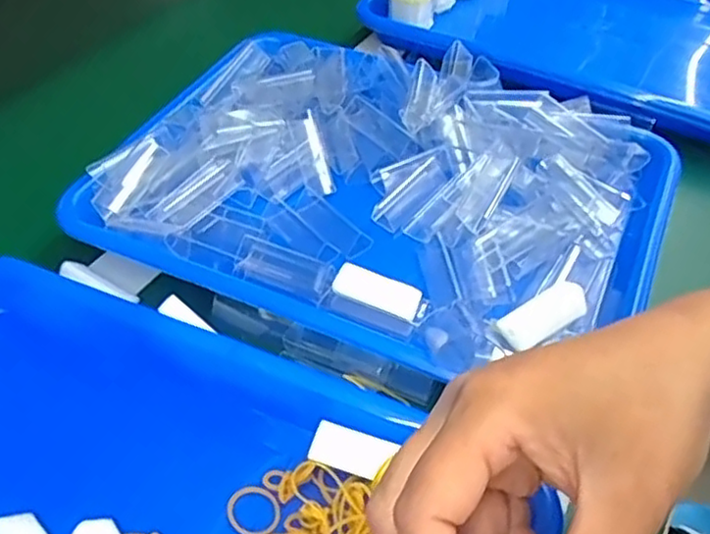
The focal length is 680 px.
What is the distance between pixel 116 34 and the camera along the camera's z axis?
1675 millimetres

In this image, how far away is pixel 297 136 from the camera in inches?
17.58

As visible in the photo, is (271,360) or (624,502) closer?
(624,502)

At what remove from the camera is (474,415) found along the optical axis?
7.84 inches

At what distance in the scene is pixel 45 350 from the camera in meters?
0.365

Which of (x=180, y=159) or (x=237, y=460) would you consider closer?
(x=237, y=460)

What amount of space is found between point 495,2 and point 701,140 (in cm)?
27.6

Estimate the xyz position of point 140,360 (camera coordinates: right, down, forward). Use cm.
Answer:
(-11.1, 4.9, 35.9)

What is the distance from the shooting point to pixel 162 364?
35.6 centimetres

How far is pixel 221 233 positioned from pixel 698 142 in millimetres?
340

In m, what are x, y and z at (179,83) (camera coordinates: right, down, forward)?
(-0.445, -0.465, 1.752)

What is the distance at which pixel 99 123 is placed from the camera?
1.800 m

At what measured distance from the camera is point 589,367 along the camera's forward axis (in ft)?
0.664

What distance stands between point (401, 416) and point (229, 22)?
1.545 m

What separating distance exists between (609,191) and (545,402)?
24.2cm

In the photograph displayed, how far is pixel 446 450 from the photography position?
196 millimetres

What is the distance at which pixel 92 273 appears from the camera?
0.399 meters

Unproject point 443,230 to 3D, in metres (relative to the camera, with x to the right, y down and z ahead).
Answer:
(0.052, -0.022, 0.400)

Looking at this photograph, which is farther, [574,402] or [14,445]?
[14,445]

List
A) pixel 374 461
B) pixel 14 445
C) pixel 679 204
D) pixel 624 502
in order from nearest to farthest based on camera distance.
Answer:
1. pixel 624 502
2. pixel 374 461
3. pixel 14 445
4. pixel 679 204

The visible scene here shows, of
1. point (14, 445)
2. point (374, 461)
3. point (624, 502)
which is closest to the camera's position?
point (624, 502)

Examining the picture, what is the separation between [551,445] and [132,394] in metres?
0.231

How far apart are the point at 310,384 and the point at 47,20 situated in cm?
160.5
